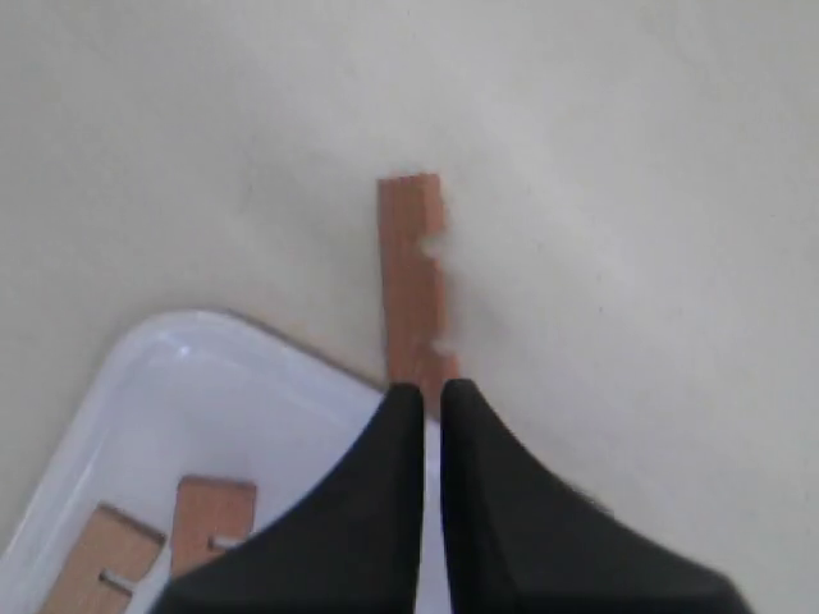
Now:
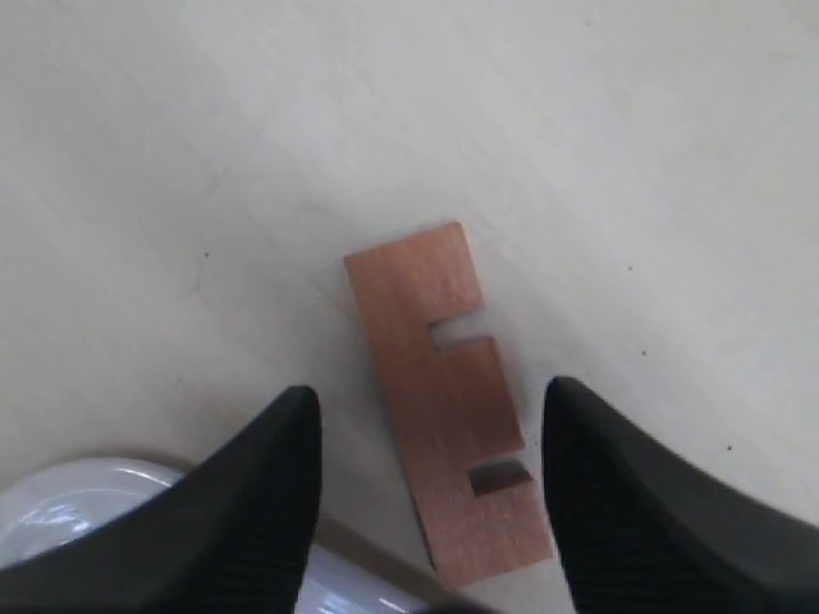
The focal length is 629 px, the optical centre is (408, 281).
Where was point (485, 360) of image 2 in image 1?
[447, 262]
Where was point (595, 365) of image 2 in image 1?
[523, 272]
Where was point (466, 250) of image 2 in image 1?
[439, 189]
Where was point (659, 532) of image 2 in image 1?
on the gripper
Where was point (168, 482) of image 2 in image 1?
[240, 327]
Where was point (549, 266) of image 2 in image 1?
[495, 204]
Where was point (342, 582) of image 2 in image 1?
[347, 402]
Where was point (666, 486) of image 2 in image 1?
on the gripper
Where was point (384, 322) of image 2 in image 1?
[382, 233]
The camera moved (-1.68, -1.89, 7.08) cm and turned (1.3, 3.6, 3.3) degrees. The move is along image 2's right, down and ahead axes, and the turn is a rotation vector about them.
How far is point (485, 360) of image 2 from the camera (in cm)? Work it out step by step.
Match in image 1: (447, 262)
Lens distortion: small
With the camera's turn undone = (447, 262) rotated by (-1.3, -3.6, -3.3) degrees = (407, 275)
Shift in y = 275 − 360 = -85 px
Pixels from centre = 275 − 281 = -6 px
Depth = (focal length × move down − pixels from centre × move ahead) / shift = (629 × (-1.89) − (-6) × 7.08) / (-85) = (-1188.81 − (-42.48)) / (-85) = -1146.33 / (-85) = 13.5 cm
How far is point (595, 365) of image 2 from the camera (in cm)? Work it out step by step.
Match in image 1: (523, 272)
Lens distortion: small
With the camera's turn undone = (523, 272) rotated by (-1.3, -3.6, -3.3) degrees = (482, 281)
Shift in x = 482 − 595 = -113 px
Pixels from centre = 482 − 408 = 74 px
Depth = (focal length × move right − pixels from centre × move ahead) / shift = (629 × (-1.68) − 74 × 7.08) / (-113) = (-1056.72 − 523.92) / (-113) = -1580.64 / (-113) = 14.0 cm
